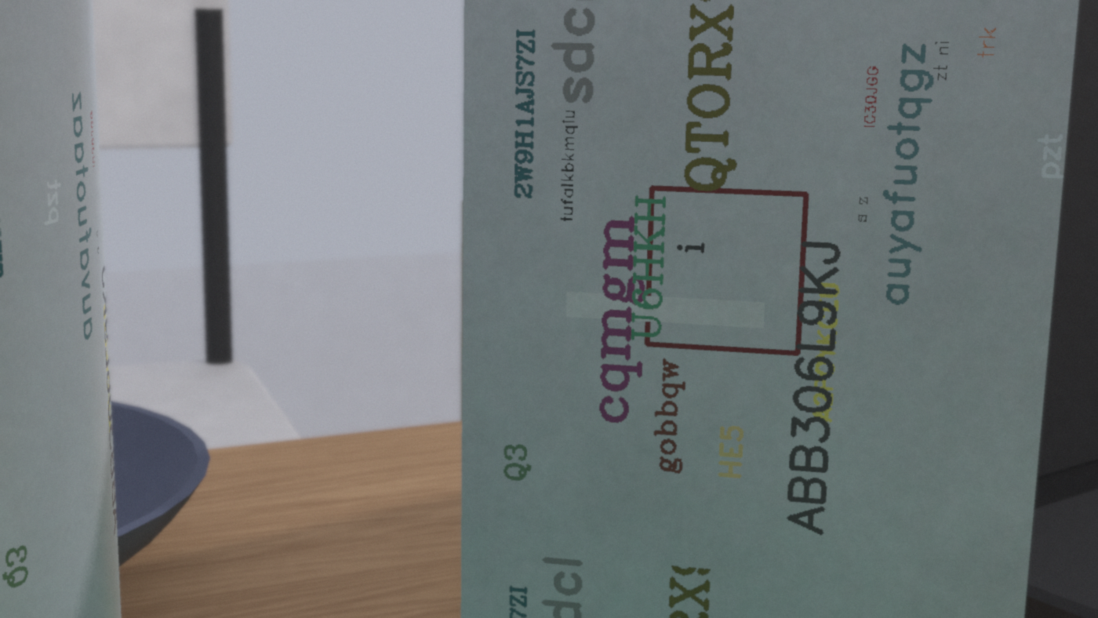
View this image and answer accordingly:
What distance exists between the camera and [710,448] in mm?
244

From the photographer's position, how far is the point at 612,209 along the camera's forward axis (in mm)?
240

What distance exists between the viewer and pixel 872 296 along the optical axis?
234 millimetres

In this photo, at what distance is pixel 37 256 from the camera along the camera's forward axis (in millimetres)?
167

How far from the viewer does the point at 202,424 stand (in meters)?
1.266

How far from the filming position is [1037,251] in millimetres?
227

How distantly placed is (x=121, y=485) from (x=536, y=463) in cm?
17.3

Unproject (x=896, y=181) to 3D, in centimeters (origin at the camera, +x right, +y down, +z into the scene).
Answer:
(5.6, -2.0, 23.0)

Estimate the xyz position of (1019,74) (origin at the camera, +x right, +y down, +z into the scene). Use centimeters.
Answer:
(7.3, -3.6, 22.3)

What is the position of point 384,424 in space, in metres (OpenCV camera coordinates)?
(-0.333, 0.234, 2.907)

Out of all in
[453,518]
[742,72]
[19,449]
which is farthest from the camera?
[453,518]

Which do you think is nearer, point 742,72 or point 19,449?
point 19,449

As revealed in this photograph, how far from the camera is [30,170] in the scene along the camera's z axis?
16.5cm

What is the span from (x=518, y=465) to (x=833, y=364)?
0.189 feet

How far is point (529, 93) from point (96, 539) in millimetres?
101

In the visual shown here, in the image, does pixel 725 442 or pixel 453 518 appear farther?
pixel 453 518

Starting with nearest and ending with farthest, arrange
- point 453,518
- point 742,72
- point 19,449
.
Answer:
point 19,449
point 742,72
point 453,518

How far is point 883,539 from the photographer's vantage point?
0.241 meters

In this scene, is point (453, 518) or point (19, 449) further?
point (453, 518)

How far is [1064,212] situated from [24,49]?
30.6cm

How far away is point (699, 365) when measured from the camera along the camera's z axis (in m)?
0.242

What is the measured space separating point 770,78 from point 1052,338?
19.4 cm

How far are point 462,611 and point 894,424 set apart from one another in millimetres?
84
